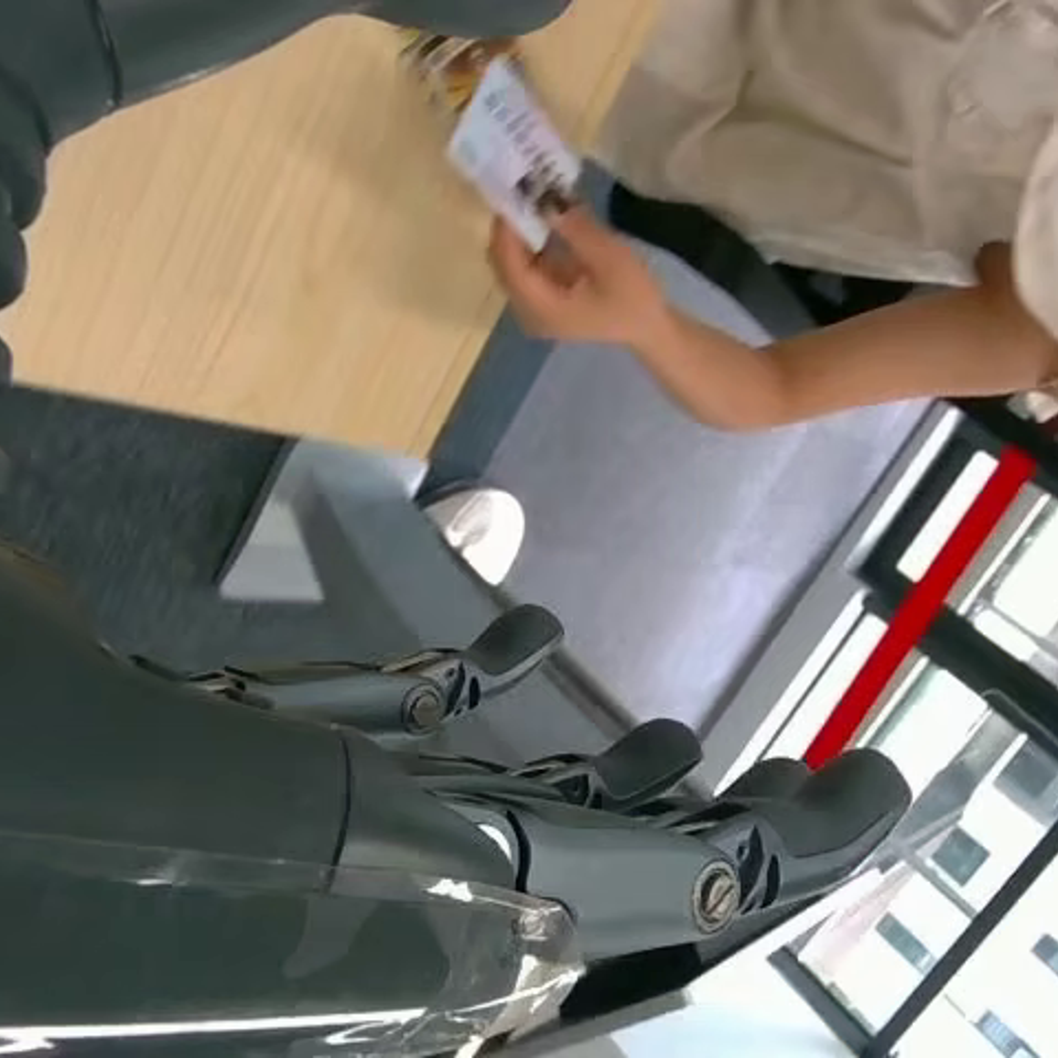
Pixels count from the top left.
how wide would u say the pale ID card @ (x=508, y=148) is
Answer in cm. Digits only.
5.8

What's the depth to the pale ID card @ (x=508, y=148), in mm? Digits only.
547

